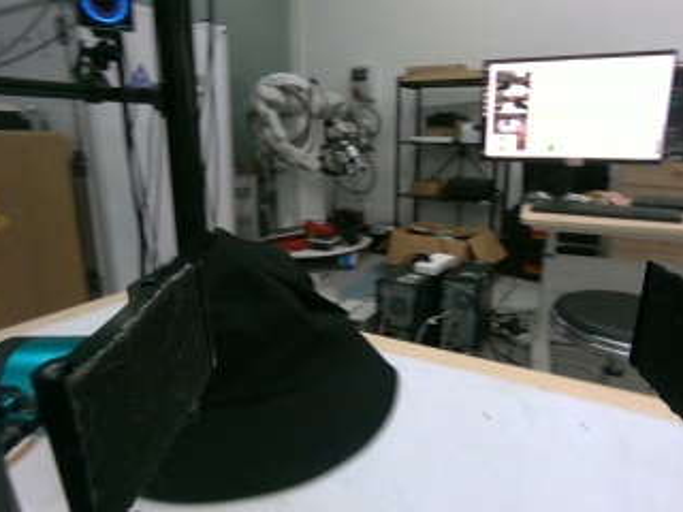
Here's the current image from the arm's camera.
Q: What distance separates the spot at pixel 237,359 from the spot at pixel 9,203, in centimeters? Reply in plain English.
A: Straight-line distance, the spot at pixel 237,359 to the spot at pixel 9,203: 180.1 centimeters.
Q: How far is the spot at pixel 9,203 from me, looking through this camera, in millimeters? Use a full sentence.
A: In camera coordinates, the spot at pixel 9,203 has a depth of 1745 millimeters.
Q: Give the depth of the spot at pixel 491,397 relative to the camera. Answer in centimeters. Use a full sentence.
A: From the lens, the spot at pixel 491,397 is about 44.0 centimeters away.
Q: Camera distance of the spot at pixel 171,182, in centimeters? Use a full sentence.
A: The spot at pixel 171,182 lies at roughly 153.1 centimeters from the camera.
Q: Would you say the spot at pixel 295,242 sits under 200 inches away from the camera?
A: yes
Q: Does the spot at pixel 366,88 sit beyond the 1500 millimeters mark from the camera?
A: yes
